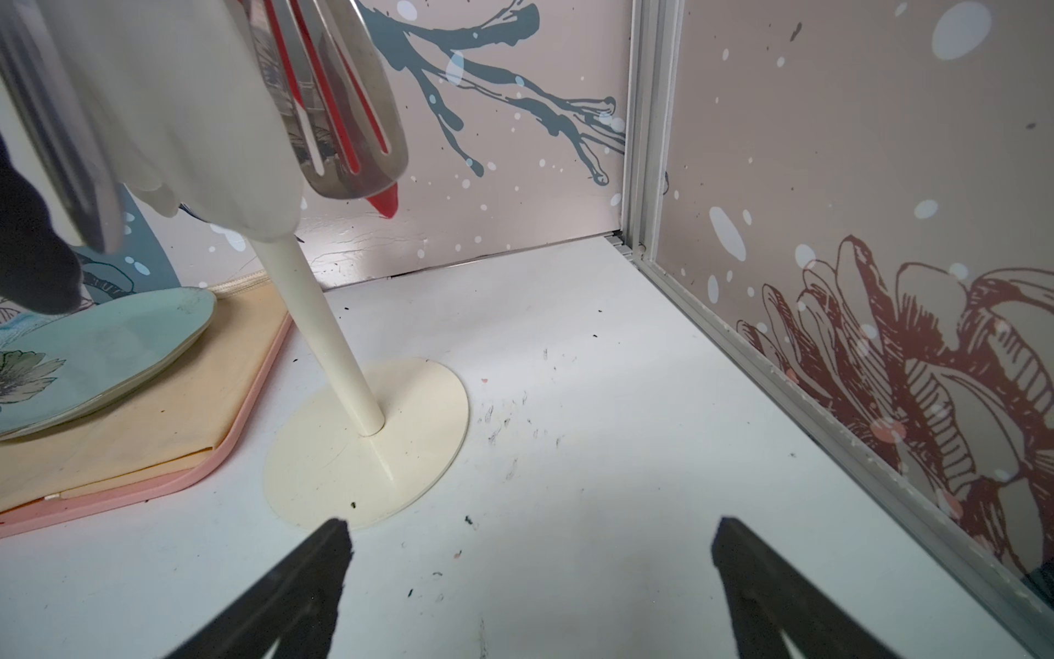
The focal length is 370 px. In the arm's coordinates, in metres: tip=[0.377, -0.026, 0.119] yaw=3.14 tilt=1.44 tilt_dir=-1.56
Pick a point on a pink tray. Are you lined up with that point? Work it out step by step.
Pink tray: at (166, 486)
Where the gripper would land if it went straight down: below the image
Offset right in the image ≈ -0.238 m
Offset up in the image ≈ 0.088 m
Image right, in the arm's axes = (cos(yaw), sin(yaw)) = (cos(3.14), sin(3.14)) = (-1.000, 0.002)
Image up, in the arm's axes = (-sin(yaw), cos(yaw)) = (-0.002, -1.000)
Move = offset right × image right + offset up × image up = -0.238 × (-1.000, 0.002) + 0.088 × (-0.002, -1.000) = (0.238, -0.088) m
Goal = tip + move = (0.377, -0.026) + (0.238, -0.088) = (0.615, -0.114) m
Length of the move = √(0.238² + (-0.088)²) = 0.254 m
Lined up (within 0.02 m)? 0.254 ≥ 0.02, so no
